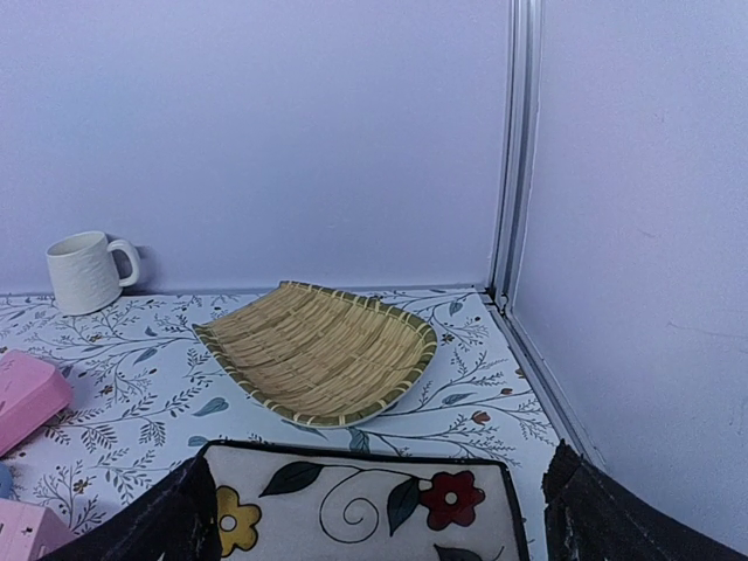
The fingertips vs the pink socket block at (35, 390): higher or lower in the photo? lower
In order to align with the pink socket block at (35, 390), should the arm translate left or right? left
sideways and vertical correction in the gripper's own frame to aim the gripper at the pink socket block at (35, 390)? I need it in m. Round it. 0.28 left, then 0.09 down
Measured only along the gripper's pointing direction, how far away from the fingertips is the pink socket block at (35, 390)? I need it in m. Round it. 0.11
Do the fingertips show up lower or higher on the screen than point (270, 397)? lower
